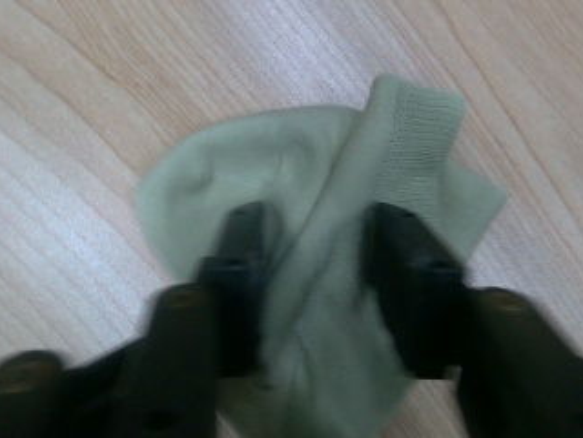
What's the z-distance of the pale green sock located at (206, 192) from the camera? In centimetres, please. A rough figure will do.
The pale green sock located at (206, 192) sits about 9 cm away.
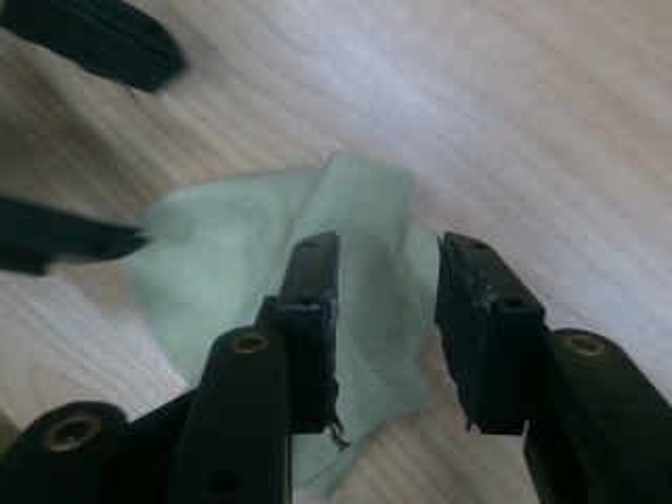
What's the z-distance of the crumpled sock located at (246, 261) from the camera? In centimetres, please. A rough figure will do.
The crumpled sock located at (246, 261) sits about 13 cm away.
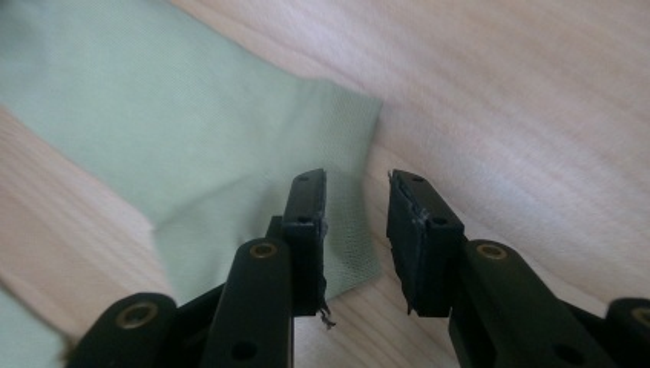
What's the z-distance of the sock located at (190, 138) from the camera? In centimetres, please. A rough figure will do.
The sock located at (190, 138) sits about 13 cm away.
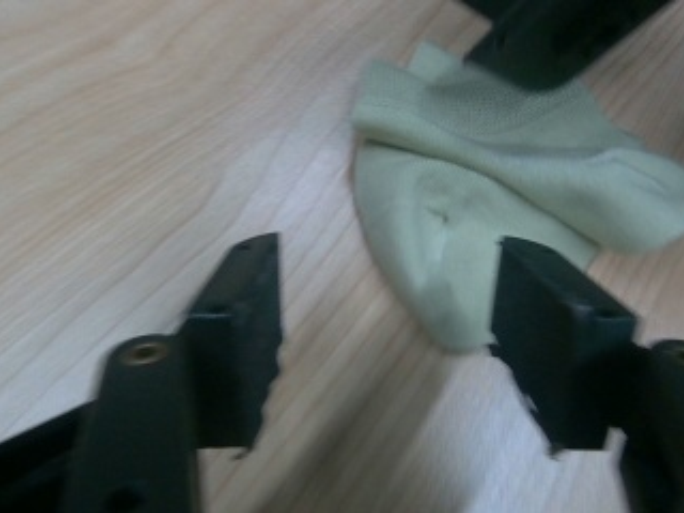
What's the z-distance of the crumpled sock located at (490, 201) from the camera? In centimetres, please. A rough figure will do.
The crumpled sock located at (490, 201) sits about 13 cm away.
